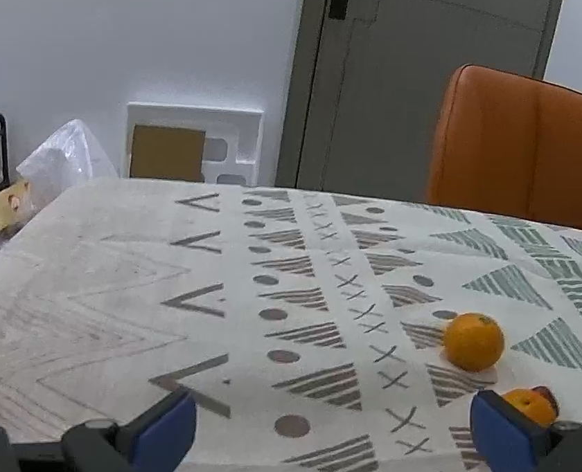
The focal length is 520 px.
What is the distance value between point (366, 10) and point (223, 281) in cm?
144.2

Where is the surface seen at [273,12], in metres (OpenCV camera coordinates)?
(-0.067, -0.717, 1.539)

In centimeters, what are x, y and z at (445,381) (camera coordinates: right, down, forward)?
(9.1, 8.7, 28.9)

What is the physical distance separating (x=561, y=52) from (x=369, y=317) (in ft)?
5.420

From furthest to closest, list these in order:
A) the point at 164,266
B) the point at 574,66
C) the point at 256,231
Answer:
the point at 574,66 → the point at 256,231 → the point at 164,266

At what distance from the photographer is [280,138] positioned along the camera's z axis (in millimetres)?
1719

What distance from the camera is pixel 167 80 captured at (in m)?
1.613

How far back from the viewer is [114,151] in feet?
5.547

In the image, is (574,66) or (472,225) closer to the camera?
(472,225)

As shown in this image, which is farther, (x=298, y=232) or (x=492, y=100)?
(x=492, y=100)

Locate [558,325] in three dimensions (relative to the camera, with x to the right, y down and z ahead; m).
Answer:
(0.208, 0.068, 0.360)

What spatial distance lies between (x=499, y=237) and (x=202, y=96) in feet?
4.395

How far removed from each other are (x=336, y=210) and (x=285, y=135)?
124.9 cm

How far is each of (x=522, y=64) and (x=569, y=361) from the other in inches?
63.85

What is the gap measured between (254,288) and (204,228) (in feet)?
0.340

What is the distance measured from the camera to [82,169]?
148.1 centimetres

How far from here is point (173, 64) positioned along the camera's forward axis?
1590 mm

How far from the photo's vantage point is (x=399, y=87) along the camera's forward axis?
1.665 metres

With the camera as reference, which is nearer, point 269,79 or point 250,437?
point 250,437

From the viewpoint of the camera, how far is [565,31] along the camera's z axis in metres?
1.507

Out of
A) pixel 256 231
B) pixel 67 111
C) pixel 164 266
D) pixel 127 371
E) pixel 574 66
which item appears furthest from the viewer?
pixel 67 111

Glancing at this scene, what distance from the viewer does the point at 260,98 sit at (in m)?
1.662

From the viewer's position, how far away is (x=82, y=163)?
1485mm
